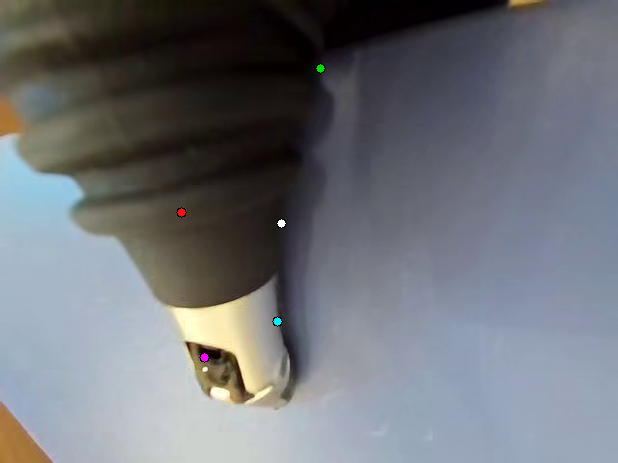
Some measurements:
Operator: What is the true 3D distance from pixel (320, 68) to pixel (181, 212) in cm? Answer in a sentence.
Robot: The distance is about 5.0 centimeters.
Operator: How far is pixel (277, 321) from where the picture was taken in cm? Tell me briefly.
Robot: 9.4 centimeters.
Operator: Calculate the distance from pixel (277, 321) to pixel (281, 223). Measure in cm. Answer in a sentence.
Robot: The distance is about 3.3 centimeters.
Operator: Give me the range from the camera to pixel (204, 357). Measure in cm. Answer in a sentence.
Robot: I'd say 9.0 centimeters.
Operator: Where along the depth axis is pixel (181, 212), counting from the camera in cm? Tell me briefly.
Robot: About 6.5 centimeters from the camera.
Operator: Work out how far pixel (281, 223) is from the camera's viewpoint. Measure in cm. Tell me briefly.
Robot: 8.3 centimeters, roughly.
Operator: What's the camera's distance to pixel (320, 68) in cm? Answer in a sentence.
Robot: I'd estimate 7.4 centimeters.
